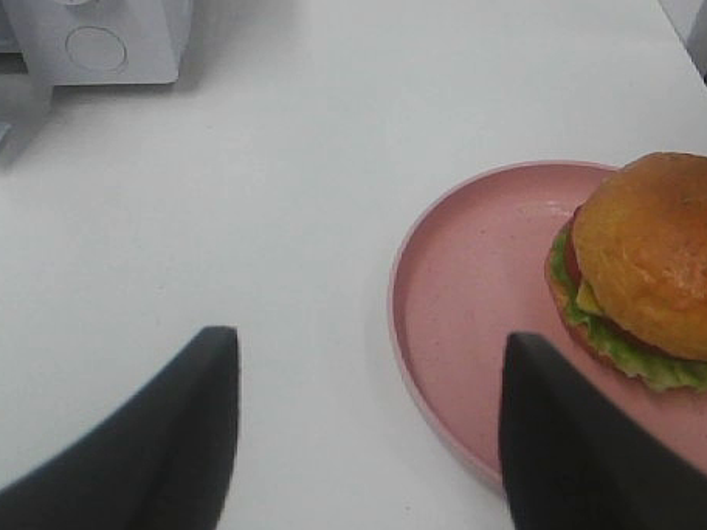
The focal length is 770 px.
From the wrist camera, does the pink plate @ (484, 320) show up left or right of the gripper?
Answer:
right
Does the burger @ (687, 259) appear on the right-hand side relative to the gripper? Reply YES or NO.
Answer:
YES.
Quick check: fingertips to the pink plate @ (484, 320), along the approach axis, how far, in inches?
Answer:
9.7
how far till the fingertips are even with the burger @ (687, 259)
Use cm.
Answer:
19.4
